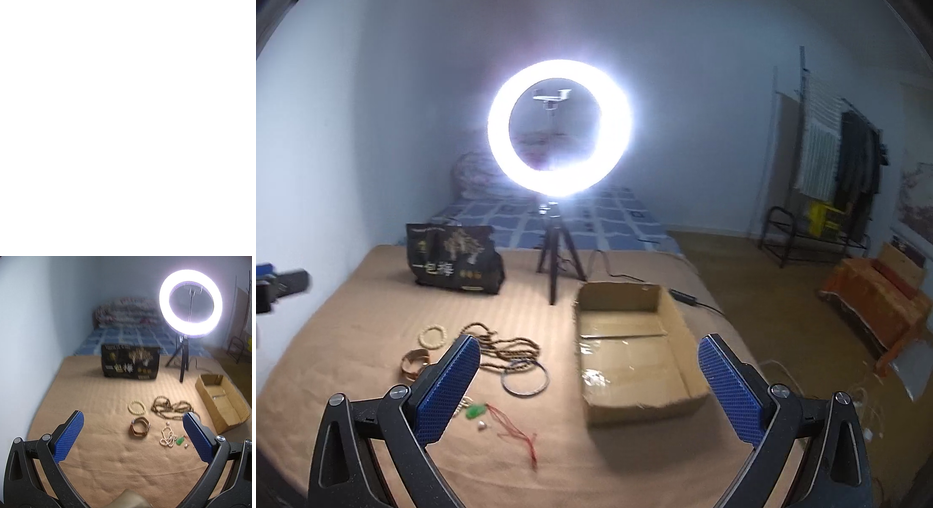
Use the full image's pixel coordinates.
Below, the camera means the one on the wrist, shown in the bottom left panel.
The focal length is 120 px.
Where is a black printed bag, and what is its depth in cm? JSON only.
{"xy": [130, 361], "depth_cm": 47.6}
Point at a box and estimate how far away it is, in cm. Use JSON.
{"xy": [222, 401], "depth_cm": 40.0}
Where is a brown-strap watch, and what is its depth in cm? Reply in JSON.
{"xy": [140, 427], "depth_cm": 33.4}
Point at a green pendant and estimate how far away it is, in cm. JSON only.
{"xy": [180, 441], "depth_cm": 29.5}
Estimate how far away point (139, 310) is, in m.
1.022
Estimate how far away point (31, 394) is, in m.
0.327
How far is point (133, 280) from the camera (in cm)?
110.9
